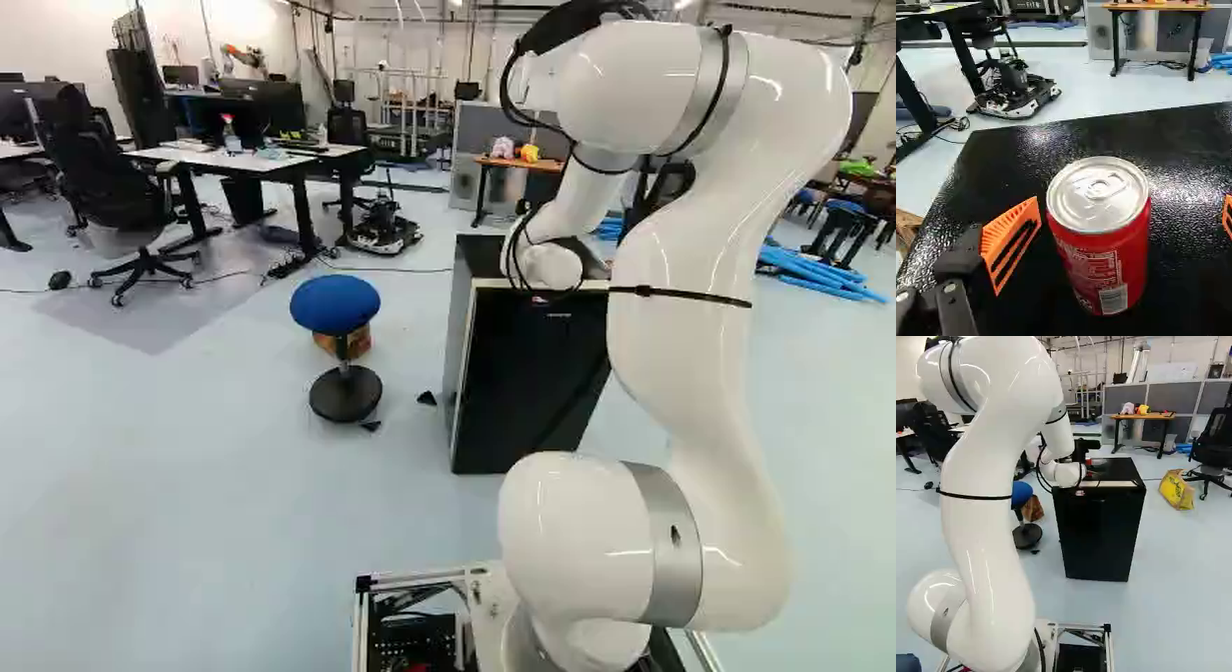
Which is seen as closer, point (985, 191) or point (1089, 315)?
point (1089, 315)

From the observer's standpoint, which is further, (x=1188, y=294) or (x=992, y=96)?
(x=992, y=96)

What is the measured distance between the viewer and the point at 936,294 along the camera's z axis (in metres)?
0.12

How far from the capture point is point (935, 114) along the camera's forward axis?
2032mm

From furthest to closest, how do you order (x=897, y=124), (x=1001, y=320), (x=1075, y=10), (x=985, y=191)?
1. (x=1075, y=10)
2. (x=897, y=124)
3. (x=985, y=191)
4. (x=1001, y=320)

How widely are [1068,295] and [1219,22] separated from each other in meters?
3.21

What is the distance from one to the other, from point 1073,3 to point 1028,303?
18.660ft

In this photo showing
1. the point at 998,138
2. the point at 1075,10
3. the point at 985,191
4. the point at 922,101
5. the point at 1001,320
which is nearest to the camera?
the point at 1001,320

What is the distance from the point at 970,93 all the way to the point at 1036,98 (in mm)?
933

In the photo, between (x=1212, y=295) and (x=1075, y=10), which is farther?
(x=1075, y=10)

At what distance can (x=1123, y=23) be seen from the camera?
2.55 meters

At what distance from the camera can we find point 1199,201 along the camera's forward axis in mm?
225

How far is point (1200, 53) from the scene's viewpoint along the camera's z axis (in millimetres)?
2287

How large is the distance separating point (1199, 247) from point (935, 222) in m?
0.26

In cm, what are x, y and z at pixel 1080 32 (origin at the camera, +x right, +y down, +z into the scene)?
(29.5, -250.4, 428.8)

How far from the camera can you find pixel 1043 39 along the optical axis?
13.594 ft

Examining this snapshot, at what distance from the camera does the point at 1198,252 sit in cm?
18.8

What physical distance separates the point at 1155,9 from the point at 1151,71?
0.75m

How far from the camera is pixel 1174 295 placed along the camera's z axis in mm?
171

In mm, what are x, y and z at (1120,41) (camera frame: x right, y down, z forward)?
(655, -1538, 2684)

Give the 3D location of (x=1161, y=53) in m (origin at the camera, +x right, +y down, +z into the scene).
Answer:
(1.146, -1.384, 2.573)

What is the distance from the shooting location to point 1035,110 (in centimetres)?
215.3

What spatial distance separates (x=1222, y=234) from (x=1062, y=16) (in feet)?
18.40
